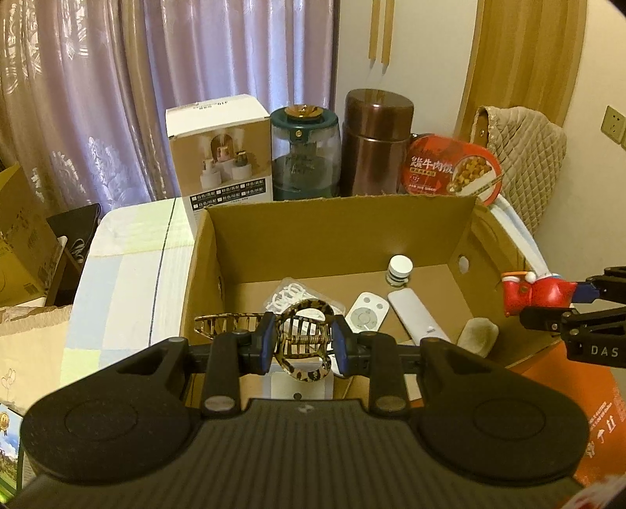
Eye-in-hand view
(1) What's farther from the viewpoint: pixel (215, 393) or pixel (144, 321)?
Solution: Pixel (144, 321)
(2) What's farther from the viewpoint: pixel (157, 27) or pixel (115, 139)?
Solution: Pixel (115, 139)
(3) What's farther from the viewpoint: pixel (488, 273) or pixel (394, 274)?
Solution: Pixel (394, 274)
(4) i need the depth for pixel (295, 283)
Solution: Approximately 13.6 in
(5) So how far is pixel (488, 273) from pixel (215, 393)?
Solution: Approximately 13.6 in
